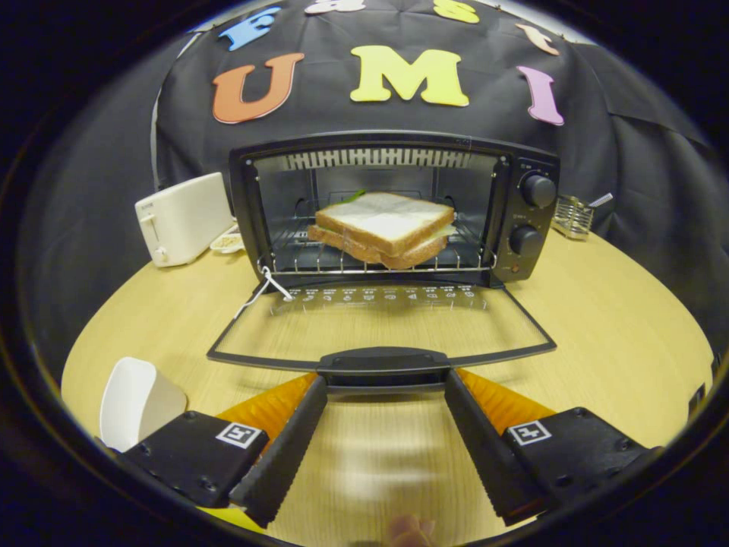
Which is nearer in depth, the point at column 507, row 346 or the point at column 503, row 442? point at column 503, row 442
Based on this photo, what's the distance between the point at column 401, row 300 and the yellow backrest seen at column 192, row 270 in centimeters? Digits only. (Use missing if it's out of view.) missing
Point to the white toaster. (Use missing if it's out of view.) column 181, row 218
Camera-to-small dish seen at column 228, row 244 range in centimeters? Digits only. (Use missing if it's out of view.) 41.8
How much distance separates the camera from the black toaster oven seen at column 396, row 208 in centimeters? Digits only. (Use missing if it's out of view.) 24.1
